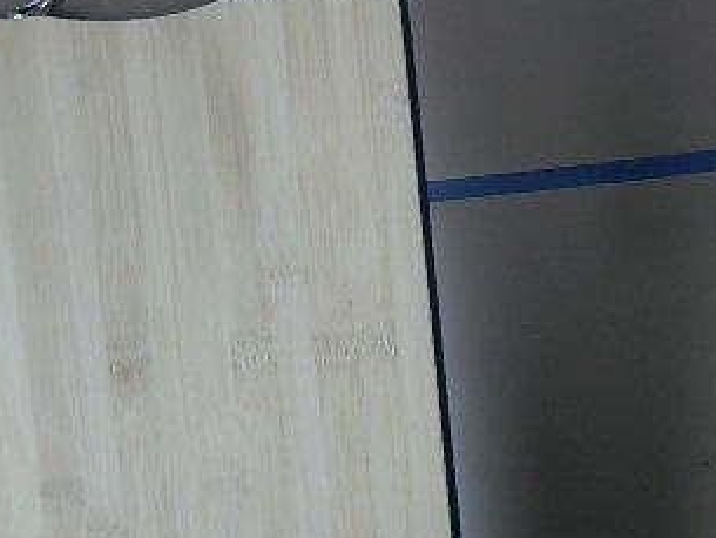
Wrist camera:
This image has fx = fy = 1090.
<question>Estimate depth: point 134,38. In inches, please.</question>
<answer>approx. 20.1in</answer>
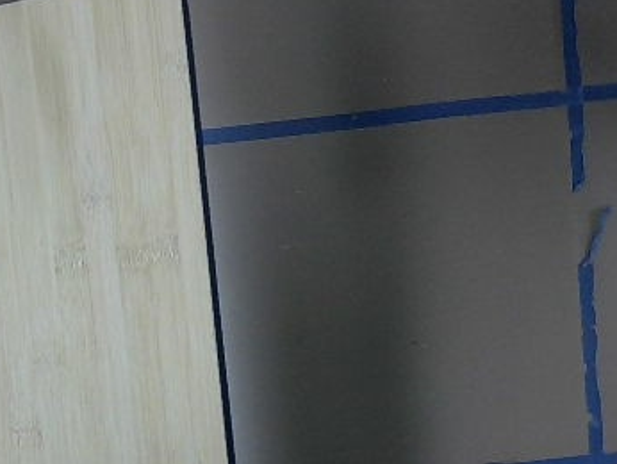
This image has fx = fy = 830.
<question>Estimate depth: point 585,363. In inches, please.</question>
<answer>approx. 21.7in</answer>
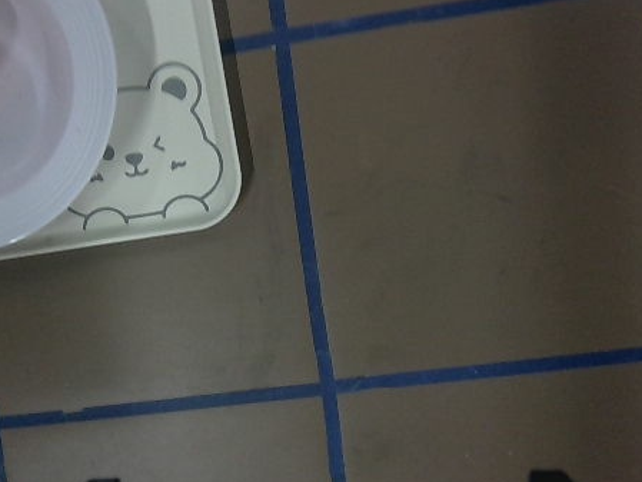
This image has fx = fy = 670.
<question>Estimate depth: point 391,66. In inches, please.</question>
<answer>approx. 16.9in</answer>
